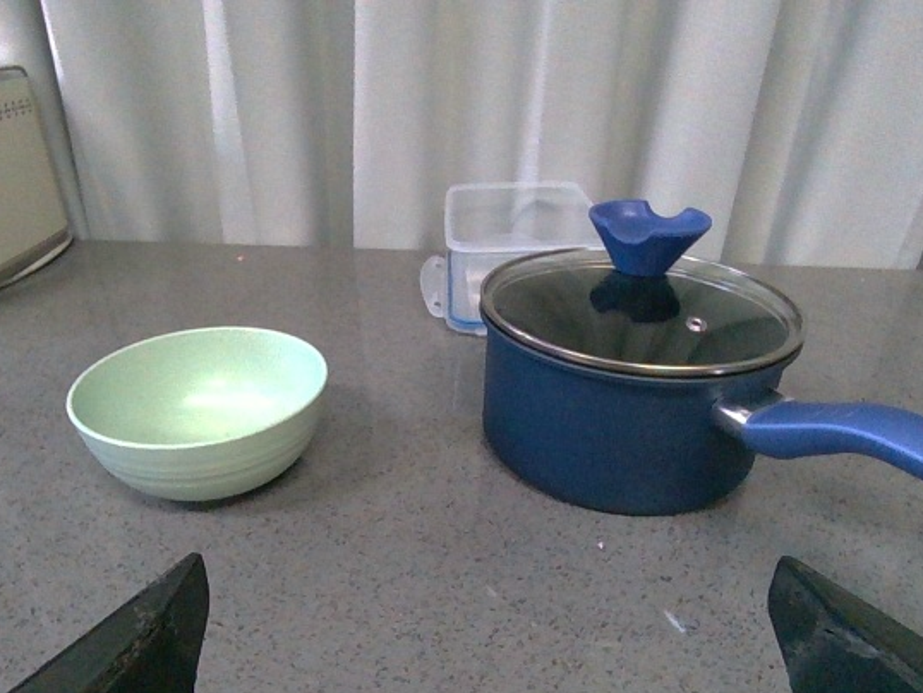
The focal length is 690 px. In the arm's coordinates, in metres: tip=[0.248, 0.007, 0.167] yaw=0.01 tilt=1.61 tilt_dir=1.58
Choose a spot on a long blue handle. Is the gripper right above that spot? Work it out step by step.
Long blue handle: at (901, 438)
Going straight down, the gripper lands: below the picture
Offset right in the picture ≈ 0.167 m
Offset up in the picture ≈ 0.138 m
Picture right, in the arm's axes = (cos(yaw), sin(yaw)) = (cos(0.01), sin(0.01)) = (1.000, 0.010)
Picture up, in the arm's axes = (-sin(yaw), cos(yaw)) = (-0.010, 1.000)
Move = offset right × picture right + offset up × picture up = 0.167 × (1.000, 0.010) + 0.138 × (-0.010, 1.000) = (0.166, 0.140) m
Goal = tip + move = (0.248, 0.007) + (0.166, 0.140) = (0.414, 0.147) m
Distance to move = √(0.166² + 0.140²) = 0.217 m
Lined up (within 0.02 m)? 0.217 ≥ 0.02, so no
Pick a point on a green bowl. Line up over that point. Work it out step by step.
Green bowl: at (199, 412)
Going straight down, the gripper lands: below the picture
Offset right in the picture ≈ -0.146 m
Offset up in the picture ≈ 0.292 m
Picture right, in the arm's axes = (cos(yaw), sin(yaw)) = (cos(0.01), sin(0.01)) = (1.000, 0.010)
Picture up, in the arm's axes = (-sin(yaw), cos(yaw)) = (-0.010, 1.000)
Move = offset right × picture right + offset up × picture up = -0.146 × (1.000, 0.010) + 0.292 × (-0.010, 1.000) = (-0.149, 0.291) m
Goal = tip + move = (0.248, 0.007) + (-0.149, 0.291) = (0.099, 0.298) m
Distance to move = √((-0.149)² + 0.291²) = 0.327 m
Lined up already (within 0.02 m)? 0.327 ≥ 0.02, so no
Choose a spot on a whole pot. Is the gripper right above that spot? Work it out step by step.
Whole pot: at (633, 369)
Going straight down, the gripper lands: below the picture
Offset right in the picture ≈ 0.085 m
Offset up in the picture ≈ 0.200 m
Picture right, in the arm's axes = (cos(yaw), sin(yaw)) = (cos(0.01), sin(0.01)) = (1.000, 0.010)
Picture up, in the arm's axes = (-sin(yaw), cos(yaw)) = (-0.010, 1.000)
Move = offset right × picture right + offset up × picture up = 0.085 × (1.000, 0.010) + 0.200 × (-0.010, 1.000) = (0.083, 0.201) m
Goal = tip + move = (0.248, 0.007) + (0.083, 0.201) = (0.331, 0.208) m
Distance to move = √(0.083² + 0.201²) = 0.217 m
Lined up (within 0.02 m)? 0.217 ≥ 0.02, so no
